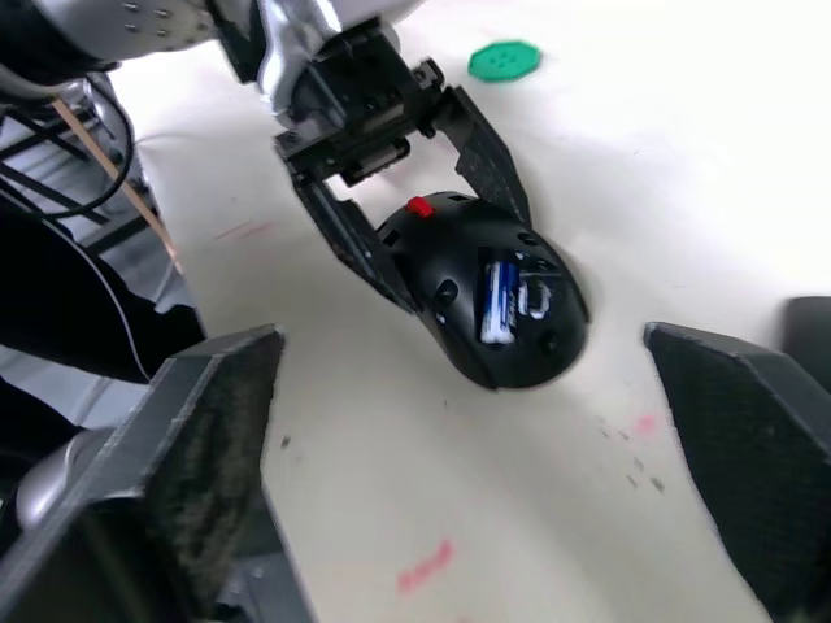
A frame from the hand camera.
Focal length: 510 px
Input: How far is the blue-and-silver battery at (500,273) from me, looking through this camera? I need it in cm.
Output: It's roughly 19 cm from the lens.
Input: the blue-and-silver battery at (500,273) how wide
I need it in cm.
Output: That'd be about 1 cm.
